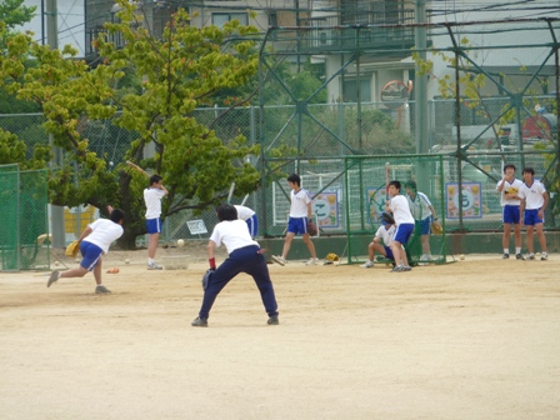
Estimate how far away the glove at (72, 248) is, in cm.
5150.0
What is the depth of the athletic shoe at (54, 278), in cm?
5130.0
